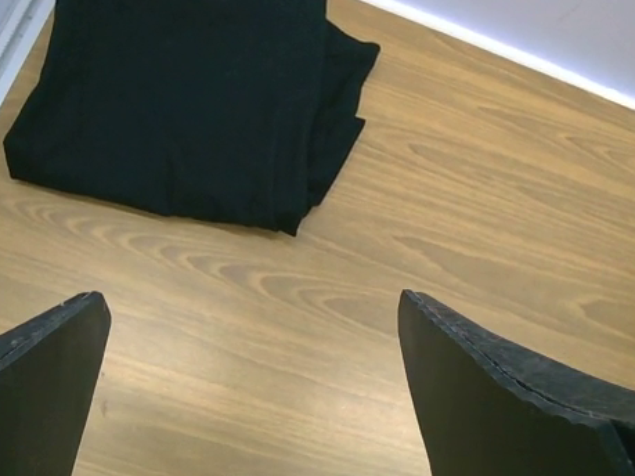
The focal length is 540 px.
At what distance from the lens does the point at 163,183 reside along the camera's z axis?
1.392 ft

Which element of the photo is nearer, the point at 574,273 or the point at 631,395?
the point at 631,395

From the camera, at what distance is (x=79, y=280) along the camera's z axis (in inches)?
16.26

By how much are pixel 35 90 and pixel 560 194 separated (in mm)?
487

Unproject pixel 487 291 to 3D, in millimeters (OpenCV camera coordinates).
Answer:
(153, 48, 501)

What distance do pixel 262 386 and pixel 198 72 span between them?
0.267m

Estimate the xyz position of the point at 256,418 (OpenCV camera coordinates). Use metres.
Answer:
(-0.048, 0.141, 0.419)

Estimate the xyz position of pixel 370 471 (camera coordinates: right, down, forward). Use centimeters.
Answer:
(4.1, 18.5, 43.0)

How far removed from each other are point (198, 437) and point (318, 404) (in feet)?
0.322

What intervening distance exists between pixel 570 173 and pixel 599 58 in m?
0.124

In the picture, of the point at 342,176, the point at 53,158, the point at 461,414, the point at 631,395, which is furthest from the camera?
the point at 342,176

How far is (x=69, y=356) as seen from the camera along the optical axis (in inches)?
4.67

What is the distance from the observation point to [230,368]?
1.394 ft

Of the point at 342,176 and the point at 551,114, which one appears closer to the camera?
the point at 342,176

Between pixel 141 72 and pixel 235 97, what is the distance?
3.18 inches

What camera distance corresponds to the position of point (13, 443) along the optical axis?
9.2cm

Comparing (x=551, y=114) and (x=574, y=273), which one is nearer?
(x=574, y=273)

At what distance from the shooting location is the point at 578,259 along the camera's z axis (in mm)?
536

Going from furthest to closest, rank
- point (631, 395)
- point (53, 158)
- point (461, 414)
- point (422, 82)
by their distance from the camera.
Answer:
point (422, 82)
point (53, 158)
point (461, 414)
point (631, 395)

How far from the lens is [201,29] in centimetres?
46.8

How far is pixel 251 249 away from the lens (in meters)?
0.456

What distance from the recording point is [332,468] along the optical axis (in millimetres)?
423

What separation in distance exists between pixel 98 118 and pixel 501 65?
0.406 m
